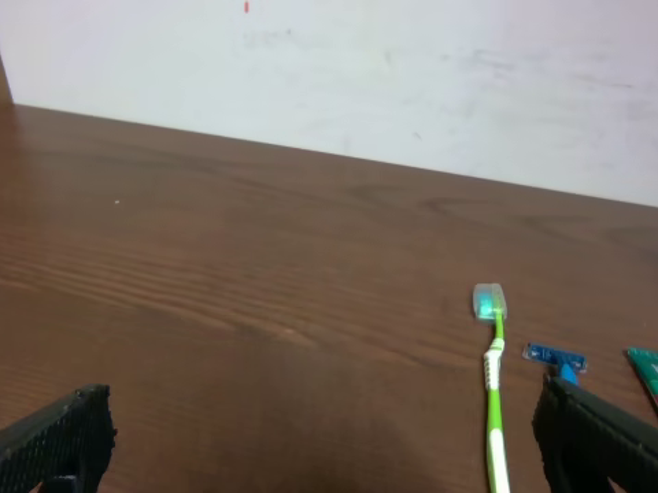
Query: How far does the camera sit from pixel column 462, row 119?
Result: Looks like 565 millimeters.
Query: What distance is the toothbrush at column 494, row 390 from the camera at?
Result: Approximately 294 millimeters.
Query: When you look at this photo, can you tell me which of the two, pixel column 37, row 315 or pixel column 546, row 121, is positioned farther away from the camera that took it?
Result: Pixel column 546, row 121 is the farther one.
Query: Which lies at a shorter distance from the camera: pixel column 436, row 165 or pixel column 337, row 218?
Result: Pixel column 337, row 218, it seems.
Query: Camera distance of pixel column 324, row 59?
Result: It's roughly 548 millimeters from the lens.
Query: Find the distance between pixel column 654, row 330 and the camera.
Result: 379 millimeters, roughly.
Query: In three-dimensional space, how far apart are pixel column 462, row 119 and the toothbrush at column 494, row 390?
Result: Straight line: 376 millimeters.
